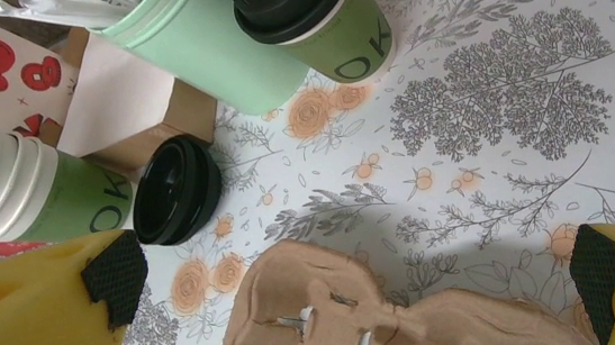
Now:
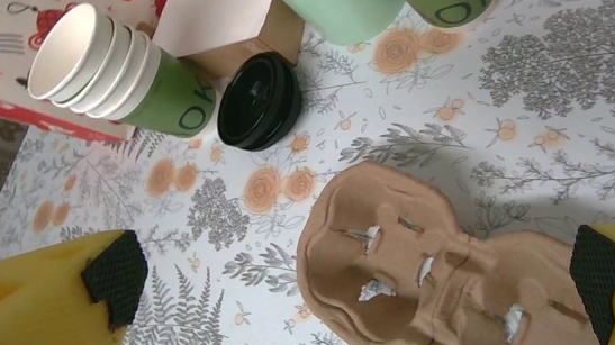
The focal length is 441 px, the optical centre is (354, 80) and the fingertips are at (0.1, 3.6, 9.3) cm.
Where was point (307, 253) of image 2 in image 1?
out of view
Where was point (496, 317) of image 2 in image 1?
out of view
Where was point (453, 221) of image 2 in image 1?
[376, 292]
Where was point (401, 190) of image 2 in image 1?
[322, 266]
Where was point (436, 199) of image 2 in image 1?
[356, 270]
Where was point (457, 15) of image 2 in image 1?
[357, 69]
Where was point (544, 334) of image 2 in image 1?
out of view
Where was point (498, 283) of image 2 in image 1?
out of view
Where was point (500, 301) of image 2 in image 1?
out of view
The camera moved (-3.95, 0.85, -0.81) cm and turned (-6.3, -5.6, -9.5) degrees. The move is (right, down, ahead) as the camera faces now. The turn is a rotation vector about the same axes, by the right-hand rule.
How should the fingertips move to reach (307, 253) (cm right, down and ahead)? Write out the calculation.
In image 1: out of view, so can't triangulate
Estimated depth ≈ 30.0 cm
Right of the camera = (x − centre x) × depth / focal length = (307 − 354) × 30.0 / 441 = -3.2 cm
Down from the camera = (y − centre y) × depth / focal length = (253 − 80) × 30.0 / 441 = 11.8 cm
Offset = (right, down, depth) − fingertips = (-3.2, 11.8, 30.0) − (0.1, 3.6, 9.3) = (-3.3, 8.2, 20.7) cm
If I closed now, would that point be between the fingertips? no
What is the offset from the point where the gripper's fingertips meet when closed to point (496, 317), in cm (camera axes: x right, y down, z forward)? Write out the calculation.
In image 1: out of view, so can't triangulate
Estimated depth ≈ 25.7 cm
Right of the camera ≈ 8.4 cm
Down from the camera ≈ 14.0 cm
Offset = (right, down, depth) − fingertips = (8.4, 14.0, 25.7) − (0.1, 3.6, 9.3) = (8.3, 10.4, 16.4) cm
If I closed now, would that point be between the fingertips? no
